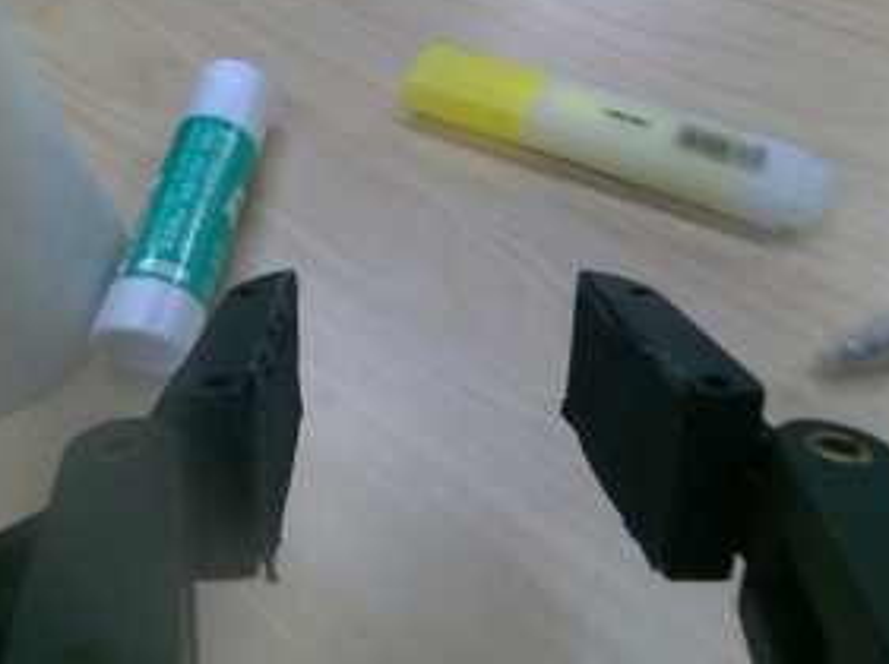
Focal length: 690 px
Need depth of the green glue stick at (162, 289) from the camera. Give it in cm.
17 cm or so.
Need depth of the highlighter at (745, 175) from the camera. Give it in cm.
18 cm or so.
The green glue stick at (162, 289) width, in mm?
Just about 23 mm.
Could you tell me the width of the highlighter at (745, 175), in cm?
Something like 2 cm.
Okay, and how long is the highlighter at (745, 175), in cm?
About 12 cm, I think.
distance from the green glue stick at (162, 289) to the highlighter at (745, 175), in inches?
Just about 6 in.
